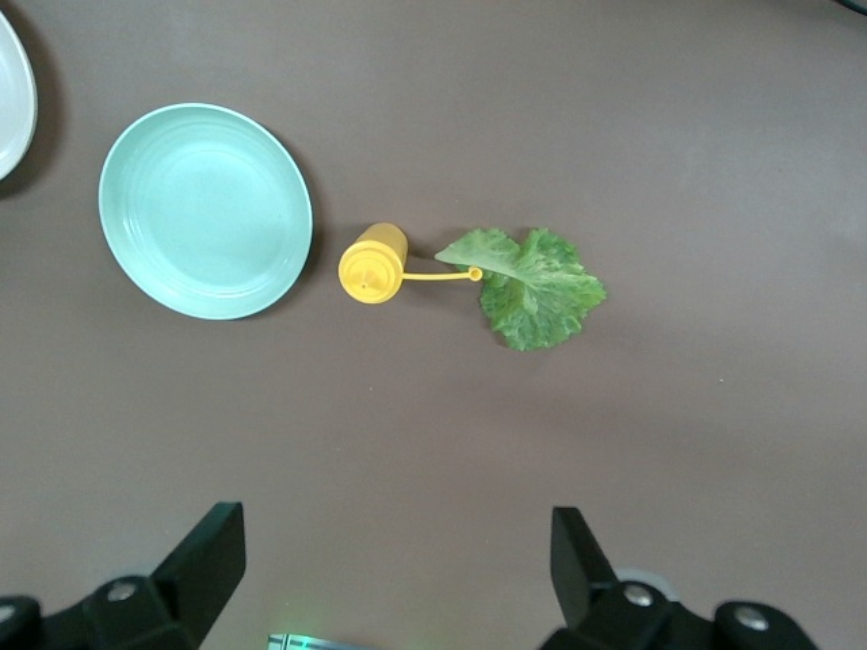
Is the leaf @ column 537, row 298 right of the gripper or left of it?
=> right
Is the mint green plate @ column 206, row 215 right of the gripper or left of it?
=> left
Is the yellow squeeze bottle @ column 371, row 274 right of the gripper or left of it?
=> left
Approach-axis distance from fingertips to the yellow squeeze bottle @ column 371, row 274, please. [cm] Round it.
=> 22
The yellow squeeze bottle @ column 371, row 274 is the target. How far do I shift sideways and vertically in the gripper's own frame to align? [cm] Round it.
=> 3 left, 7 up
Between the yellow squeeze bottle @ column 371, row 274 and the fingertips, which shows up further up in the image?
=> the yellow squeeze bottle @ column 371, row 274
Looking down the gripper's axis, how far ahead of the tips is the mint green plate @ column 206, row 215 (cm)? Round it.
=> 36
